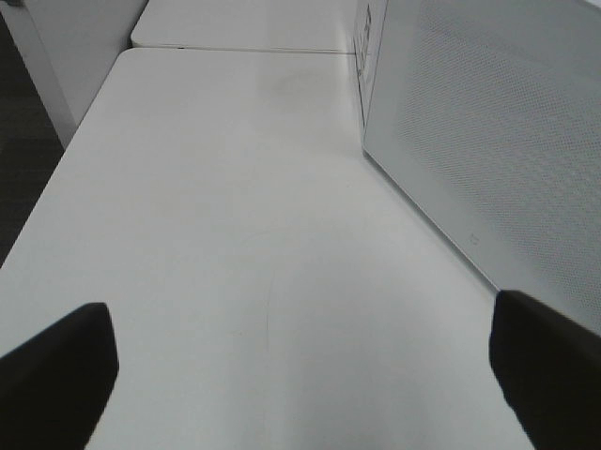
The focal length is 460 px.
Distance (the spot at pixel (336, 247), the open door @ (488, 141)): 16.9 cm.
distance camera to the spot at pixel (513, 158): 34.7 cm.
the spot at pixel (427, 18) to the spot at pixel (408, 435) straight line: 32.0 cm.
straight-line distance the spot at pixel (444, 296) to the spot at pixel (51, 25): 49.2 cm.
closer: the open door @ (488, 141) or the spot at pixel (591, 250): The spot at pixel (591, 250).
